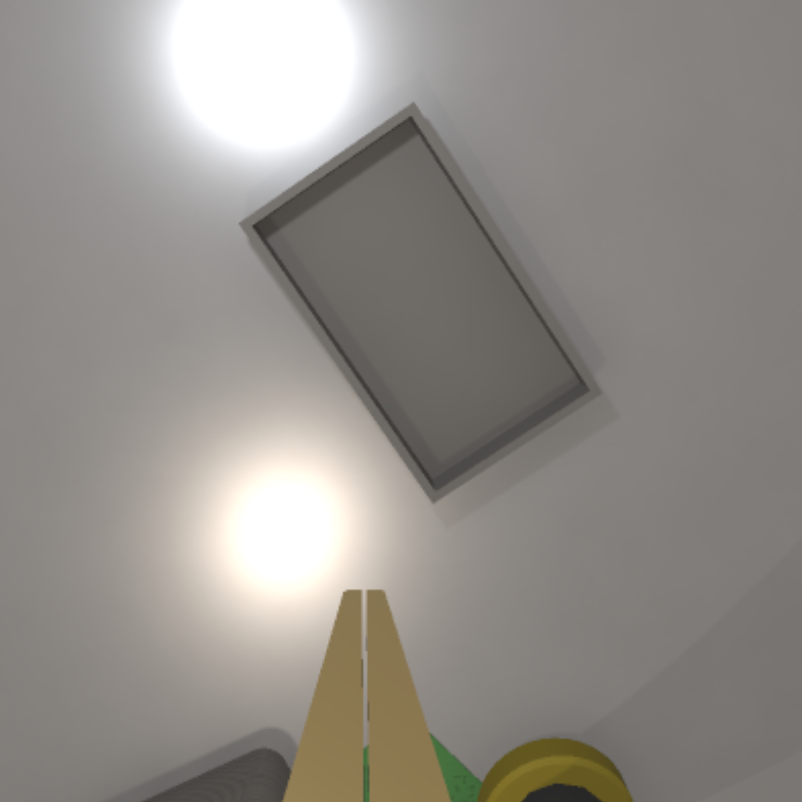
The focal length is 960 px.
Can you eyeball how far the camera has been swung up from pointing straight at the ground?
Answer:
12°
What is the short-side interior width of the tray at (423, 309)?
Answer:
95 mm
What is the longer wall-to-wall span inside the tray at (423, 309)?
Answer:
166 mm
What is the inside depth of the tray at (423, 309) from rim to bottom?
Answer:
22 mm
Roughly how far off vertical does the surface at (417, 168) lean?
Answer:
90°
